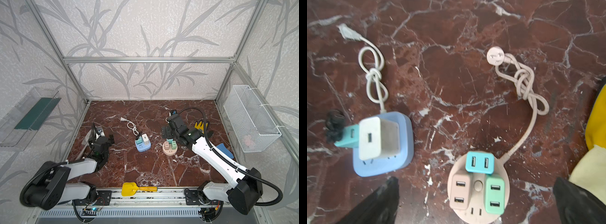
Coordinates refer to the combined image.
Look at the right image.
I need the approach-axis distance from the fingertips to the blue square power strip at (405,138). 154 millimetres
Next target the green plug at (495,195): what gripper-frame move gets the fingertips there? 26 millimetres to the right, 116 millimetres down and 68 millimetres forward
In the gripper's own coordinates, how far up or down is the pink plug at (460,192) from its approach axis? 115 millimetres down
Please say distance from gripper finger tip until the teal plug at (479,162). 130 millimetres
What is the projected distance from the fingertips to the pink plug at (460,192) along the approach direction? 70 millimetres
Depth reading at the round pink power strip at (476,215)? 239 millimetres
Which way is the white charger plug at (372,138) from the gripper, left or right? left
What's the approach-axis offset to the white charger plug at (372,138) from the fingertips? 113 millimetres
